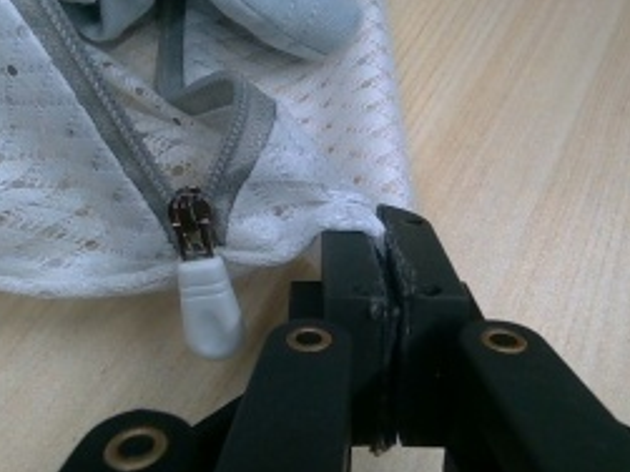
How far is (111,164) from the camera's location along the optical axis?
83 mm

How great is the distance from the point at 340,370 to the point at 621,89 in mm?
139

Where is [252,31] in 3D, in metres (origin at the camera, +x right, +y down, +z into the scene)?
(-0.014, -0.044, 0.116)

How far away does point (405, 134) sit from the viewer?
140 mm

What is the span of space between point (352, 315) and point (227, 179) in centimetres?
2.9

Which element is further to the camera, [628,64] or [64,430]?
[628,64]

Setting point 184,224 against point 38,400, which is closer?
point 184,224

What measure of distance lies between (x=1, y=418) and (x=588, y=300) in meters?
0.13

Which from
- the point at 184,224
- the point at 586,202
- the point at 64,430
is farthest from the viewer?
the point at 586,202

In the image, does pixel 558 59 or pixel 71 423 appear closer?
pixel 71 423

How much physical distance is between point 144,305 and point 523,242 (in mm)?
91

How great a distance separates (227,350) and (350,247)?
2.5 centimetres

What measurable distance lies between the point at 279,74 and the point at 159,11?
0.03 meters

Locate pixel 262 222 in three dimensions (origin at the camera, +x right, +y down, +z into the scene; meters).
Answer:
(-0.008, -0.002, 0.086)

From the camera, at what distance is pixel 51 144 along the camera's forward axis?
3.27 inches

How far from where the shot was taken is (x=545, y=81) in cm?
15.3

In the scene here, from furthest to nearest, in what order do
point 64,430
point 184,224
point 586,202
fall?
point 586,202 → point 64,430 → point 184,224

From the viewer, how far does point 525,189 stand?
139 mm

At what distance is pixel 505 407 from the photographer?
58mm

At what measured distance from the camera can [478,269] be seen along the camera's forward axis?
0.13 meters

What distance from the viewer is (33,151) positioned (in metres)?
0.08

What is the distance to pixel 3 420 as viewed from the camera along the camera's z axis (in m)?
0.11

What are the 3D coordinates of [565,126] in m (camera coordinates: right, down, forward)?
(0.069, -0.030, 0.148)
